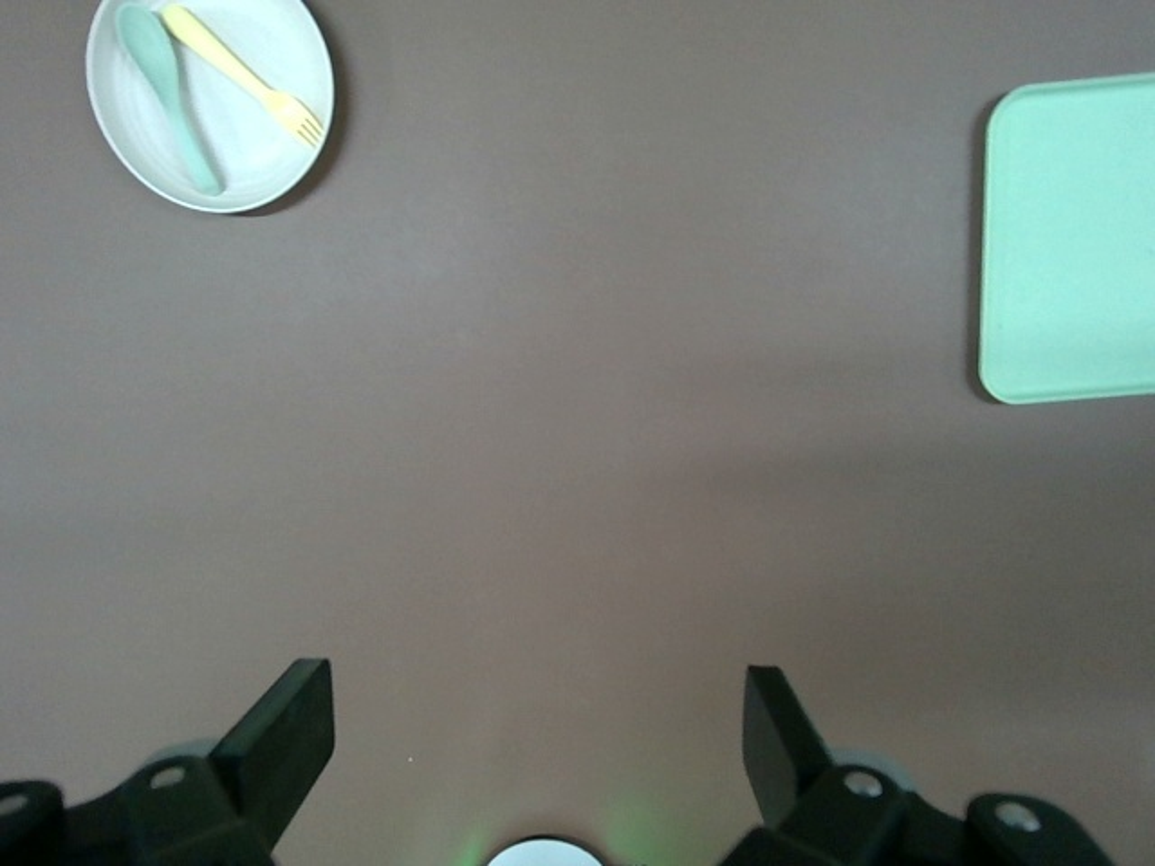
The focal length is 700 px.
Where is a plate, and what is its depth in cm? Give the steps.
Location: (1069, 208)
Edges: (1067, 83), (1067, 399)
Size in pixels = 399 - 83 = 316 px
Actual size ≈ 26.7 cm
Depth = focal length · actual size / size in pixels = 700 · 26.7 / 316 = 59.1 cm
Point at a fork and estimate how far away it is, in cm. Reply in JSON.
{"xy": [291, 112], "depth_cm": 58.8}
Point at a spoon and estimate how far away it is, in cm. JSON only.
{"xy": [141, 35], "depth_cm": 56.9}
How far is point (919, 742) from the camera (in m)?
0.69
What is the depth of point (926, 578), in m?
0.66
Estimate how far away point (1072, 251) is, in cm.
60.2
